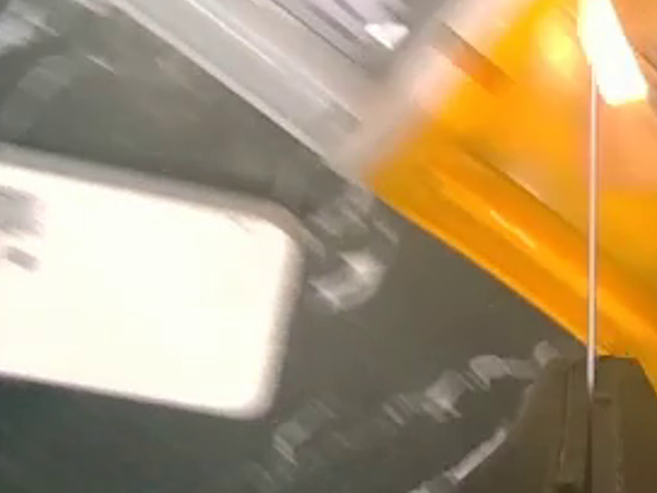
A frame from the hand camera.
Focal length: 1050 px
larger camera distance the spot at x=146, y=10 or the spot at x=438, y=274: The spot at x=438, y=274.
depth at the spot at x=196, y=15: 318 mm.
range offset the spot at x=240, y=8 behind the spot at x=525, y=20: 55 mm.
Euclidean the spot at x=438, y=274–the spot at x=416, y=240: 15 mm.
farther from viewpoint the spot at x=416, y=240 vs the spot at x=404, y=112: The spot at x=416, y=240.
the spot at x=196, y=15 / the spot at x=240, y=8 distance: 14 mm.
the spot at x=146, y=10 distance from the spot at x=404, y=112: 85 mm.
